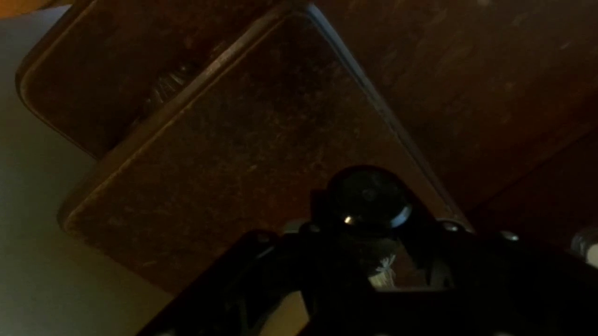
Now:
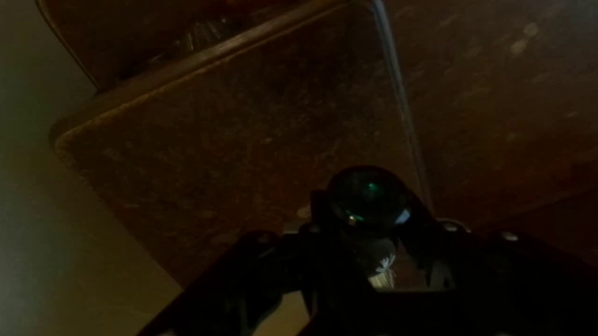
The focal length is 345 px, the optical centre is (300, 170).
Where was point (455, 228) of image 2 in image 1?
on the gripper
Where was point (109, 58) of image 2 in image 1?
[99, 131]
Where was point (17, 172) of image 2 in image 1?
[51, 256]
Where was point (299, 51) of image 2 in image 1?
[253, 78]
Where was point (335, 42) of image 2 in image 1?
[284, 59]
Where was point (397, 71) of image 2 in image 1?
[355, 65]
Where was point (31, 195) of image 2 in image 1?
[69, 274]
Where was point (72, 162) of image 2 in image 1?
[84, 239]
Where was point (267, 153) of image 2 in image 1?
[257, 180]
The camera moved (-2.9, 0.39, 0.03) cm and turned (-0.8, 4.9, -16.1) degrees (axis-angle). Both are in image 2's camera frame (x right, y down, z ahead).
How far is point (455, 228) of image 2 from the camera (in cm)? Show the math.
In image 1: it moves with the camera, so can't triangulate
Depth ≈ 12.6 cm
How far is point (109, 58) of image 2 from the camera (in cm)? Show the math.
In image 1: (99, 131)
Lens distortion: small
Corrected for the turn = (99, 131) rotated by (0.8, -4.9, 16.1) degrees = (78, 62)
Shift in x = 78 − 109 = -31 px
Pixels from centre = 78 − 300 = -222 px
Depth = (focal length × move right − pixels from centre × move ahead) ÷ shift = (345 × (-2.9) − (-222) × 0.03) ÷ (-31) = (-1000.5 − (-6.66)) ÷ (-31) = -993.84 ÷ (-31) = 32.1 cm
